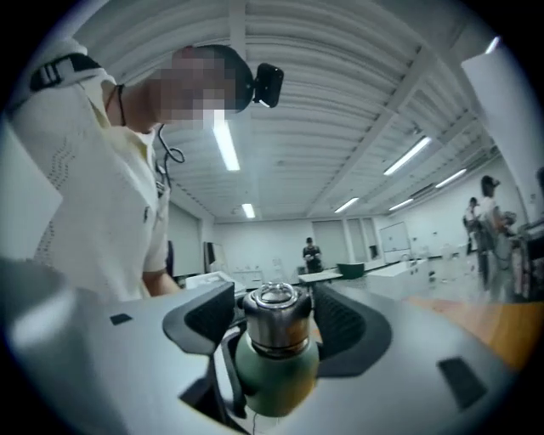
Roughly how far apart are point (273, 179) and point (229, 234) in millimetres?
2760

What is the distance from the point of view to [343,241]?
14.365 ft

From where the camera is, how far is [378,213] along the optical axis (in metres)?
4.60

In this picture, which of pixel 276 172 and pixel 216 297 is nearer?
pixel 216 297

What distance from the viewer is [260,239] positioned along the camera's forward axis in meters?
4.38

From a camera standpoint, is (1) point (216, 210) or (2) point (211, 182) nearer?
(2) point (211, 182)

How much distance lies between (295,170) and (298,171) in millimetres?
76

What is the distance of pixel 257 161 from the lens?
7.036 ft

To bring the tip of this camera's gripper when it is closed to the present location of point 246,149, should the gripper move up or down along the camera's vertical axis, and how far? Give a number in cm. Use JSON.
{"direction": "up", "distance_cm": 104.7}

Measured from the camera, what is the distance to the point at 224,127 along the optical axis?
3.796 feet

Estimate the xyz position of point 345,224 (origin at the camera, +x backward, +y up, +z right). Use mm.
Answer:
(-4450, -304, 2727)

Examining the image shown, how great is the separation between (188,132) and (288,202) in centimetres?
302.3

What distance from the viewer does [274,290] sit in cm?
8.5

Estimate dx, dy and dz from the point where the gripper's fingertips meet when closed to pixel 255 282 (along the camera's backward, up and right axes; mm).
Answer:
(-3837, -2124, -574)

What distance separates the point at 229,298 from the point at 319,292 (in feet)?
0.20

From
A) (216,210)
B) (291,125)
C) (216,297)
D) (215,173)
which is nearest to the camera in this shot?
(216,297)

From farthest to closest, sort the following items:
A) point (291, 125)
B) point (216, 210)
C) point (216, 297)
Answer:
point (216, 210)
point (291, 125)
point (216, 297)

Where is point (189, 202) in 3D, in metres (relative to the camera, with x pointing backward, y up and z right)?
(-2.956, 0.362, -2.161)

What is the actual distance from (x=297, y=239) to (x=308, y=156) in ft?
9.73

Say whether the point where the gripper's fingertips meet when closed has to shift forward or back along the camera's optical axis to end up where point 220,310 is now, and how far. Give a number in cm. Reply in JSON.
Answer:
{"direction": "back", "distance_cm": 4.1}

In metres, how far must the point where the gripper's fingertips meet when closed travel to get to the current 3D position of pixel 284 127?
1.89

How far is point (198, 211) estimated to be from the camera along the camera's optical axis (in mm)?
3388

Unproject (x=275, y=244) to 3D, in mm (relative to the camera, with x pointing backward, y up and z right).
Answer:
(-4342, -951, 96)

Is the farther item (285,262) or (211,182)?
(285,262)

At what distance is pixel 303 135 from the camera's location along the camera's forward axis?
1636 millimetres

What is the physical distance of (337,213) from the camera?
14.991ft

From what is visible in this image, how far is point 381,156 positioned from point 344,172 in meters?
0.83
